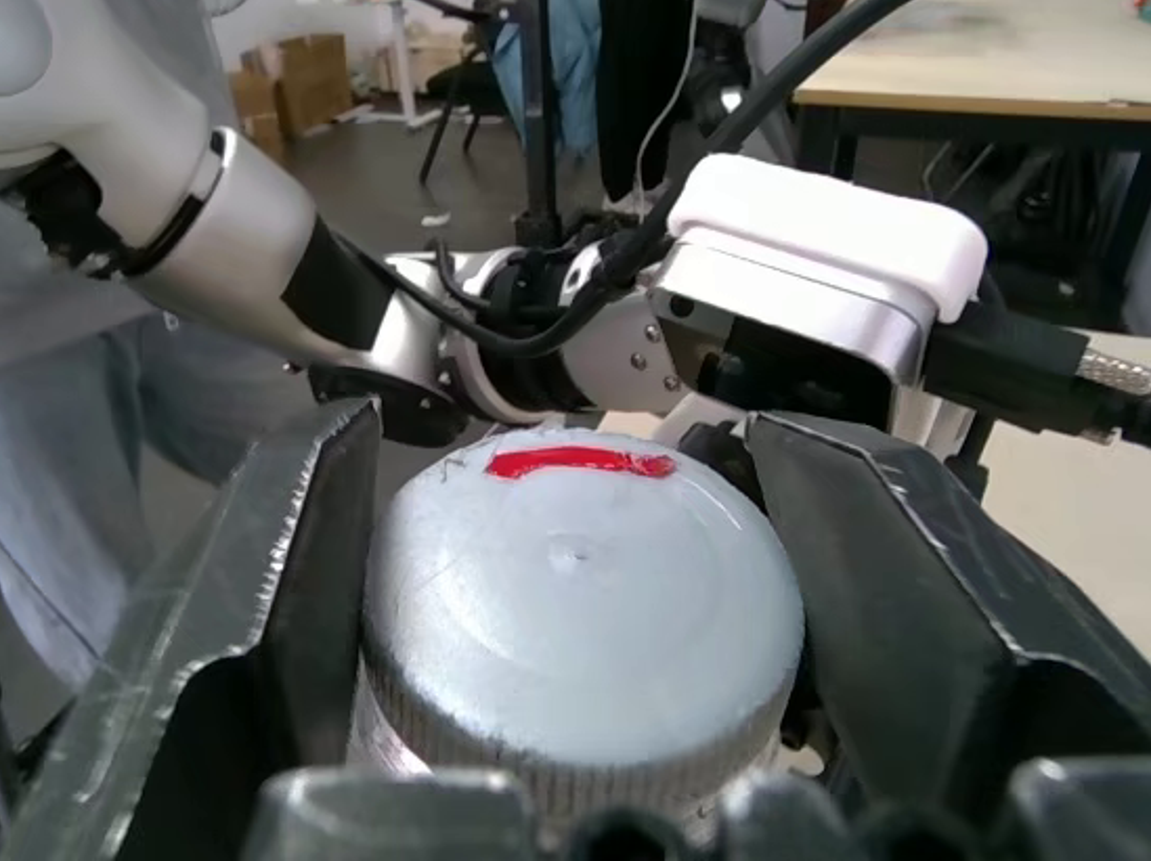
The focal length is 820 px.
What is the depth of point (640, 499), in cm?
9.2
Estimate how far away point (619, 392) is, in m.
0.315
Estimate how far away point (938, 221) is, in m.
0.128
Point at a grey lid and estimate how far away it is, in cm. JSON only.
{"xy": [581, 629], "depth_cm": 7.7}
